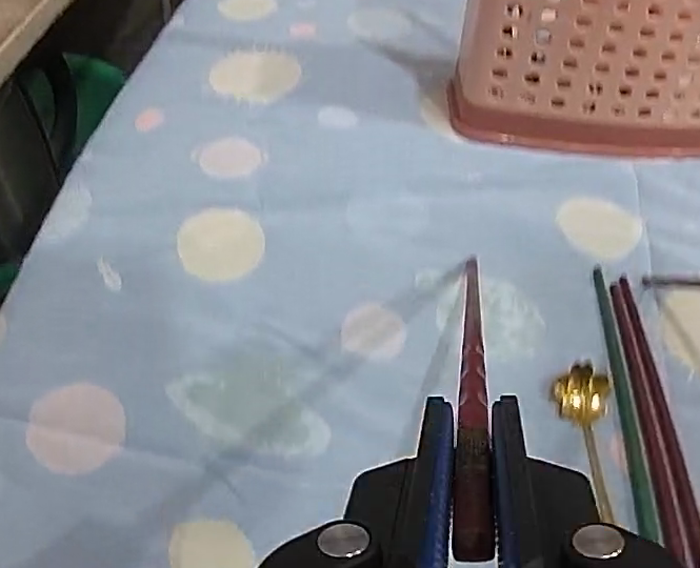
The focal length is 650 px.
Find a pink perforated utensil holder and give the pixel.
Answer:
(602, 43)

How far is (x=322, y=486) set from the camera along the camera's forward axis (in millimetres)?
254

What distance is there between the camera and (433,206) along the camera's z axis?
0.344 m

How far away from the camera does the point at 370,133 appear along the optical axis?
1.240ft

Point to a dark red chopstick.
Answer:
(473, 374)

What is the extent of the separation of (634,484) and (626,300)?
10.0 cm

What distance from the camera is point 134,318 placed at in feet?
0.971

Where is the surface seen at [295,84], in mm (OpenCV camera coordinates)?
(-38, -127, 404)

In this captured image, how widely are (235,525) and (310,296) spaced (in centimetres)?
11.4

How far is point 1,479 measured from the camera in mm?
245

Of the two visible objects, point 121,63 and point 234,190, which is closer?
point 234,190

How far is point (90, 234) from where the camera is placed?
324 millimetres

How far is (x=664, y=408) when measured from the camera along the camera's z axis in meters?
0.271

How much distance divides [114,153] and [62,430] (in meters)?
0.172

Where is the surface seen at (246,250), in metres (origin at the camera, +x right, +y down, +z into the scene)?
(-0.052, -0.016, 0.323)

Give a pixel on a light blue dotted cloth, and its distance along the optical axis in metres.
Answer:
(313, 217), 0.337 metres

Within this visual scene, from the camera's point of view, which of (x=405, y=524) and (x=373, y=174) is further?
(x=373, y=174)

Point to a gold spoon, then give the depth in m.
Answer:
(586, 401), 0.271 m

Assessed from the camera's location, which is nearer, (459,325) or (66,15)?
(459,325)

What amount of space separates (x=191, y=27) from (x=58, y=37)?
345 mm

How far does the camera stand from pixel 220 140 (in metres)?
0.369
